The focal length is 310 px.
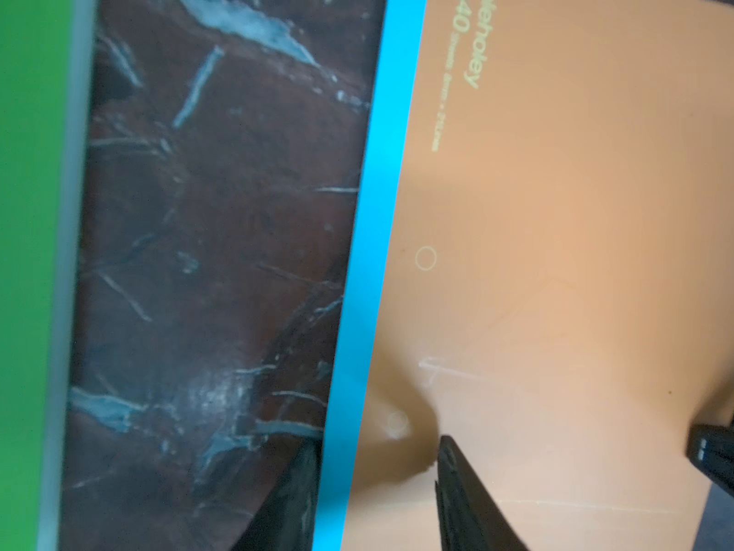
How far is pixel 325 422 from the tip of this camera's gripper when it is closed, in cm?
1.7

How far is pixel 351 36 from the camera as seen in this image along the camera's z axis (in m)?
0.082

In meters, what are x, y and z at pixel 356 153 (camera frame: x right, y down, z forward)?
(-0.003, -0.032, 0.086)

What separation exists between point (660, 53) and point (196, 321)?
157mm

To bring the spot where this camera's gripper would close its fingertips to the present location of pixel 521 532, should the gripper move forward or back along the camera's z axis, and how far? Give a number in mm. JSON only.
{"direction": "forward", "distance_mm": 18}

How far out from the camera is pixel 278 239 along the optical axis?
0.087 m

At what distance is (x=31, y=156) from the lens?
0.245 feet

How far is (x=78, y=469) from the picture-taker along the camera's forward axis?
0.291 ft

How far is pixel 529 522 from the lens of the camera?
113 mm

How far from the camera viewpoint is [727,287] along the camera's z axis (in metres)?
0.109

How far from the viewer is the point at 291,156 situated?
0.084 m

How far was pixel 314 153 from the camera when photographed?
0.085 metres

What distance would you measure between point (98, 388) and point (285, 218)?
6.7cm

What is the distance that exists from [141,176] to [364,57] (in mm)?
65

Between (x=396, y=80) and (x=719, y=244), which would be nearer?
(x=396, y=80)

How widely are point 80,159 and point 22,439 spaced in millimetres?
69

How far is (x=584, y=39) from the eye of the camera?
3.40 inches

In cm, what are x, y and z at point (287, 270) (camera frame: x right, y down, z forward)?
(-2.2, -0.1, 8.8)

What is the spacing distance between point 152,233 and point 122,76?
1.41 inches

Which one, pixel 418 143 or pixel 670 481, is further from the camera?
pixel 670 481

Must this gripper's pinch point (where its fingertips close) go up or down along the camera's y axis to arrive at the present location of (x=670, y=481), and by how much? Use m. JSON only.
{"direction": "down", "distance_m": 0.028}

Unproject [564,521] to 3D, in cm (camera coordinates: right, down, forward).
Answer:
(7.6, 8.8, 11.5)

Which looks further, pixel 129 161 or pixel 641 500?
pixel 641 500

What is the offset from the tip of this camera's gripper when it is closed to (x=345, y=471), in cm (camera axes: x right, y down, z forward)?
(-1.0, 0.8, 0.3)

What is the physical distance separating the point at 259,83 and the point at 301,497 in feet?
0.317
